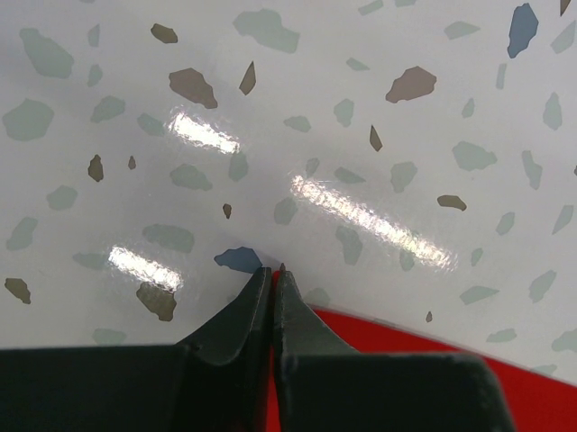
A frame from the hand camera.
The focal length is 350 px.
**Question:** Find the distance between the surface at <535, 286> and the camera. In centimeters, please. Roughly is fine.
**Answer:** 17 centimeters.

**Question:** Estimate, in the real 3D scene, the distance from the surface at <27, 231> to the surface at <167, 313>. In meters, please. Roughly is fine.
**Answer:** 0.06 meters.

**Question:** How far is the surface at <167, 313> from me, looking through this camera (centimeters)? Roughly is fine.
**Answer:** 15 centimeters.

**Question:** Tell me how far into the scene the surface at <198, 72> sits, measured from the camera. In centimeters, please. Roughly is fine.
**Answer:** 14 centimeters.

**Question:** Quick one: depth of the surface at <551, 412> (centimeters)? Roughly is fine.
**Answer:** 17 centimeters.

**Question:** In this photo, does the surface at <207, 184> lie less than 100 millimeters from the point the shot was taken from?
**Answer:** No.

